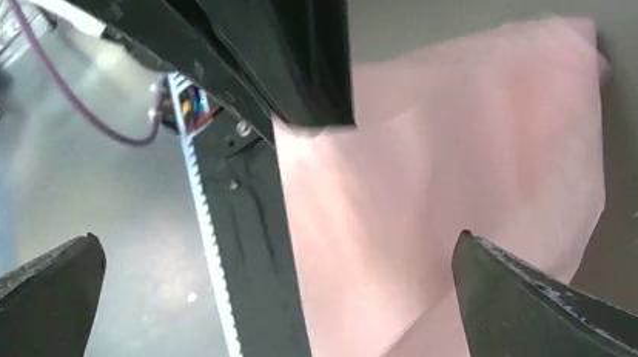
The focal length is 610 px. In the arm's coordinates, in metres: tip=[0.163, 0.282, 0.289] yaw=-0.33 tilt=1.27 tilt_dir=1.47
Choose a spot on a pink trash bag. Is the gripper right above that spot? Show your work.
Pink trash bag: at (379, 306)
Spot straight below the gripper: (340, 263)
Gap right in the picture ≈ 0.007 m
Gap up in the picture ≈ -0.011 m
Picture right, in the arm's axes = (cos(yaw), sin(yaw)) = (cos(-0.33), sin(-0.33)) = (0.946, -0.324)
Picture up, in the arm's axes = (-sin(yaw), cos(yaw)) = (0.324, 0.946)
Move = gap right × picture right + gap up × picture up = 0.007 × (0.946, -0.324) + (-0.011) × (0.324, 0.946) = (0.003, -0.013) m
Goal = tip + move = (0.163, 0.282) + (0.003, -0.013) = (0.166, 0.269) m
Length of the move = √(0.003² + (-0.013)²) = 0.013 m
Lined up (within 0.02 m)? 0.013 < 0.02, so yes
